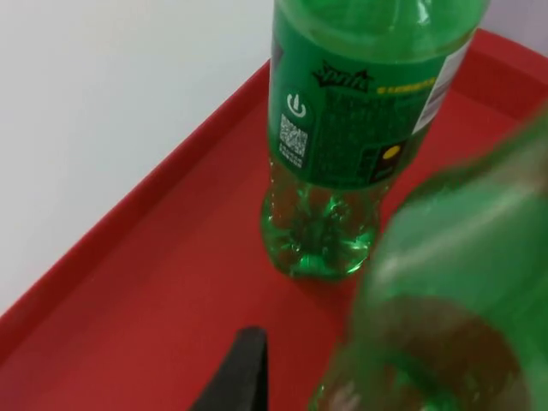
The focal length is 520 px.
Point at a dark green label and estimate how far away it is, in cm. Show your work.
Position in the image: (345, 116)
Endpoints: (271, 87), (415, 131)
Size in pixels = sqrt((415 - 271)^2 + (131 - 87)^2) = 151 px
Real size: about 4.9 cm
Distance from the camera = focal length * real size / size in pixels = 520 * 4.9 / 151 = 16.9 cm
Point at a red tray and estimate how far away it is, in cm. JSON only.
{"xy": [126, 327], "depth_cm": 25.7}
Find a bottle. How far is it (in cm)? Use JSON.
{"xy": [364, 68], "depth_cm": 14.5}
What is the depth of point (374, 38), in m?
0.138
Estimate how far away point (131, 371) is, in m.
0.246
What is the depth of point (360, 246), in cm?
25.0
